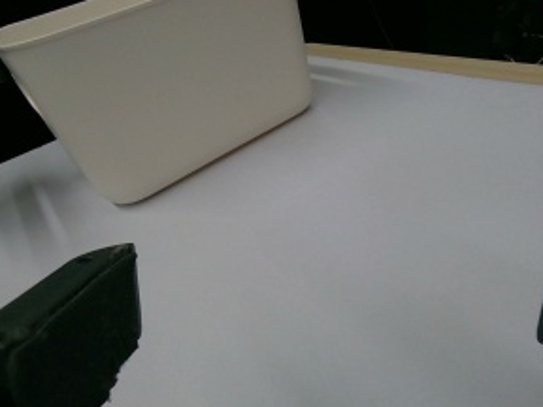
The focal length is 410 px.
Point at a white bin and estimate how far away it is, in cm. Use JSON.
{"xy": [157, 80], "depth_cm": 32.5}
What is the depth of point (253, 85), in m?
0.38
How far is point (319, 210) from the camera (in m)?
0.30
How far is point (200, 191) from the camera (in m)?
0.36
